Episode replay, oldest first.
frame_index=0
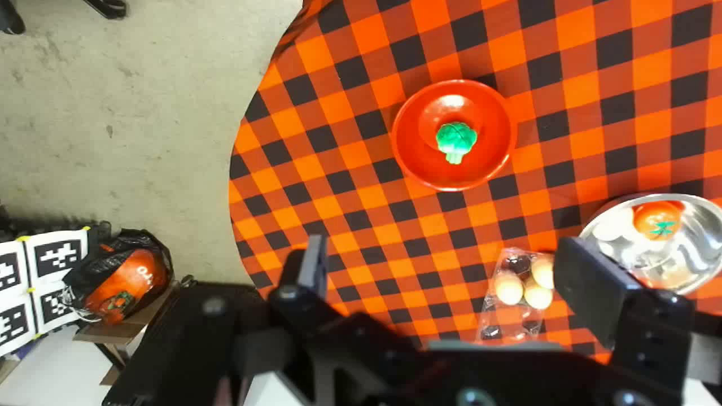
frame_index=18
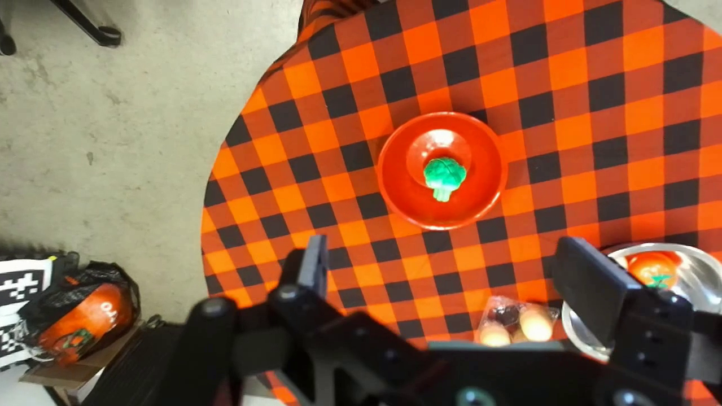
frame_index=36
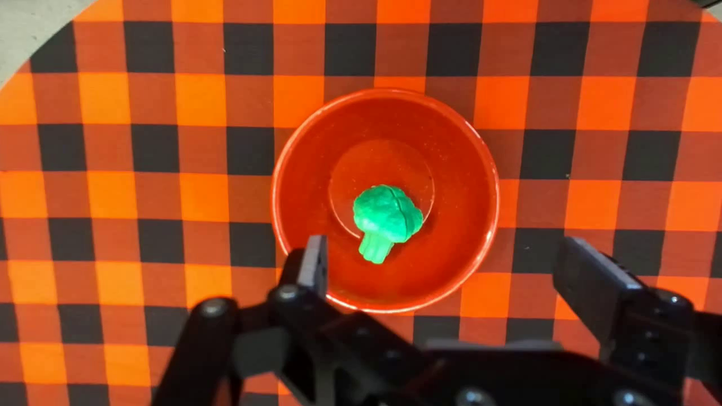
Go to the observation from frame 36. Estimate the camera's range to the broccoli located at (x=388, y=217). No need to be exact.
Approx. 298 mm
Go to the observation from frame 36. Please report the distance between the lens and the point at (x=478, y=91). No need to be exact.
Approx. 334 mm
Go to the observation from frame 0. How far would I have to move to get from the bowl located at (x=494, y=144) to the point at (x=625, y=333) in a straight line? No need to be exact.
Approx. 515 mm
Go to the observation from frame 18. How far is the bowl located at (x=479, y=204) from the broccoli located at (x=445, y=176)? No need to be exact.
Approx. 65 mm
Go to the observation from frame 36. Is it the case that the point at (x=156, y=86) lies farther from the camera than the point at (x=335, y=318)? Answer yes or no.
Yes
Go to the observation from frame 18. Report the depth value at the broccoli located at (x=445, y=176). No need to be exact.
Approx. 538 mm
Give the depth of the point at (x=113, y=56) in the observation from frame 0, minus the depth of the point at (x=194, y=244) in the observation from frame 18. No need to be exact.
-239 mm
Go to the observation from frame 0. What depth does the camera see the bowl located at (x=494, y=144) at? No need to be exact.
Approx. 580 mm
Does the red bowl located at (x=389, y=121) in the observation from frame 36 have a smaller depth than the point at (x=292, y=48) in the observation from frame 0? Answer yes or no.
Yes
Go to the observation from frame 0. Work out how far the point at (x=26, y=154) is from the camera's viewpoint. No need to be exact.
Approx. 1686 mm
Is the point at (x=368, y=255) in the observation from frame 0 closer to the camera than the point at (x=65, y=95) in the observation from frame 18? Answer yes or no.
Yes
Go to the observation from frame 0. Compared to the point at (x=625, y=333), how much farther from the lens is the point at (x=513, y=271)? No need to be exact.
Approx. 637 mm
